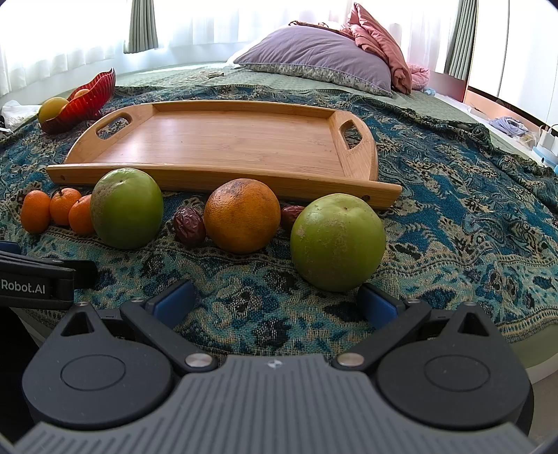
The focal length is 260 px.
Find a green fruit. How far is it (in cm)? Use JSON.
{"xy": [337, 242], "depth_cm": 12.9}
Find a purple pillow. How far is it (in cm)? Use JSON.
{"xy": [314, 56], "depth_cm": 86.2}
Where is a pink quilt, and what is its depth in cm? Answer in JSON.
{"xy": [383, 45], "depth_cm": 86.2}
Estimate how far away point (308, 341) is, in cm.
12.2
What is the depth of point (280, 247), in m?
0.17
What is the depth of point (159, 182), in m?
0.22
